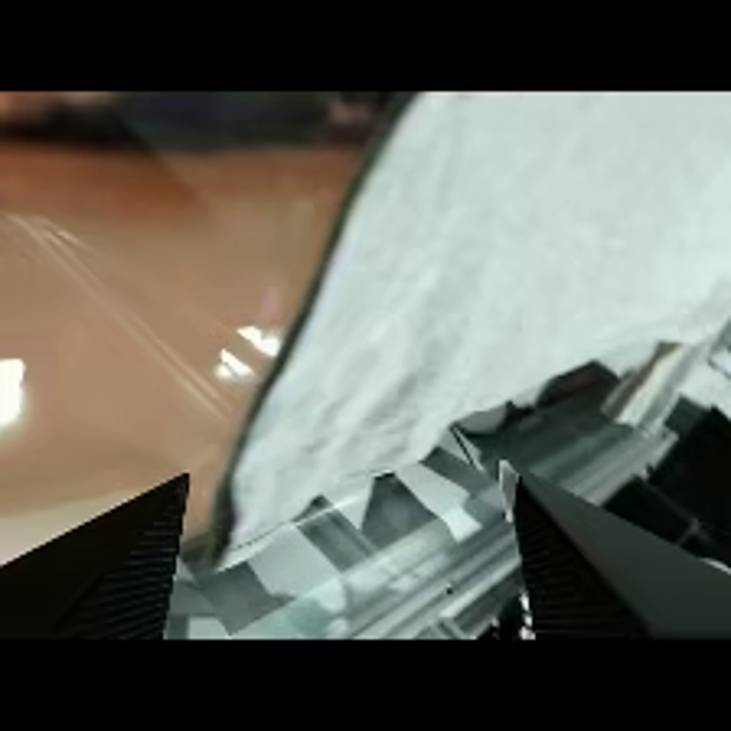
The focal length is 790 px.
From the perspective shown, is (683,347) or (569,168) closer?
(569,168)

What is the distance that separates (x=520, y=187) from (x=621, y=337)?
186mm

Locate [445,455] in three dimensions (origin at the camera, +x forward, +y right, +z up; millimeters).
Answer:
(365, 49, -36)

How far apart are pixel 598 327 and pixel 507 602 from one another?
16.43 inches

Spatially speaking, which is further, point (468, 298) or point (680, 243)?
point (680, 243)

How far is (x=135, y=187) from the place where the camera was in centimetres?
14.8

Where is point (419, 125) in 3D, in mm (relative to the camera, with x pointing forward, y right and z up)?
(174, 17, 56)

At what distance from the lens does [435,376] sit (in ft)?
0.87

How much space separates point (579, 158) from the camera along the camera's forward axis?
0.24 m

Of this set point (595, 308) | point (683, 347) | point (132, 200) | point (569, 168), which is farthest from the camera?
point (683, 347)

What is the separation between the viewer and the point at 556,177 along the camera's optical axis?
234mm

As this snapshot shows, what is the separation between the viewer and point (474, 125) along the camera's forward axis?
0.618 ft

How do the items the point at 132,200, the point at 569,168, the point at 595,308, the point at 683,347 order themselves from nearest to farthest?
the point at 132,200
the point at 569,168
the point at 595,308
the point at 683,347

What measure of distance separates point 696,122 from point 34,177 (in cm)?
24.3

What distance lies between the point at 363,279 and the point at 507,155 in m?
0.05

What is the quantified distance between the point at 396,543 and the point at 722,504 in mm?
1760

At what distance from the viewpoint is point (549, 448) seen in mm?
482

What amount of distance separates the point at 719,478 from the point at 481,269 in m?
1.88

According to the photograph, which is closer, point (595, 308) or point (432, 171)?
point (432, 171)

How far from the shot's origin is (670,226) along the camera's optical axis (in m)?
0.33

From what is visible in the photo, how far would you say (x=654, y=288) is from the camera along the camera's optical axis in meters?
0.37

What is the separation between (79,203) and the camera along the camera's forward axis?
142 millimetres

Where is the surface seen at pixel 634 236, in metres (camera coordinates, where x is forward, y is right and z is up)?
(0.309, 0.116, 0.056)
